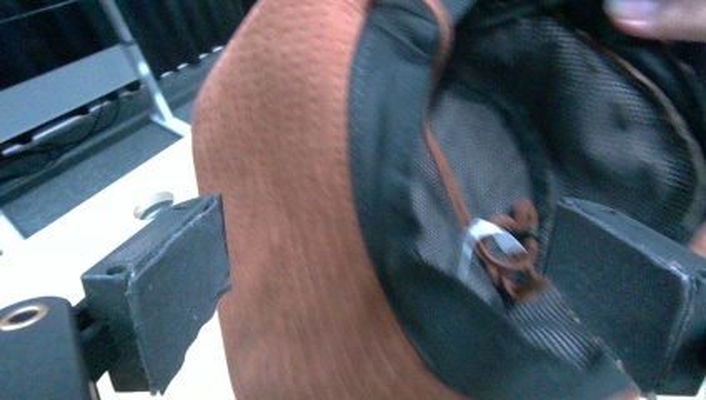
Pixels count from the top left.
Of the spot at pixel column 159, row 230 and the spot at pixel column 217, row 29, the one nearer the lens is the spot at pixel column 159, row 230.
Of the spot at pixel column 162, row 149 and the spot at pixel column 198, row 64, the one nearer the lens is the spot at pixel column 162, row 149.
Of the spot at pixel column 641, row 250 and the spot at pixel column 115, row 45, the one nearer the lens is the spot at pixel column 641, row 250.
